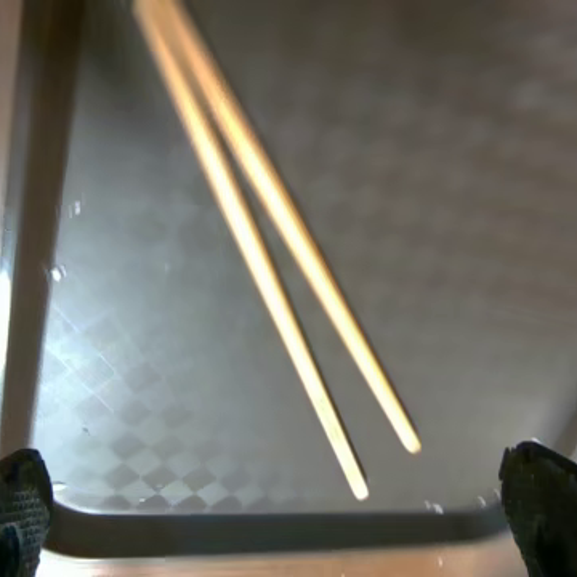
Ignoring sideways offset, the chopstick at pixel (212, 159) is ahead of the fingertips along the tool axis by 0.106 m.
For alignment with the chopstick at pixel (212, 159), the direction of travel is left.
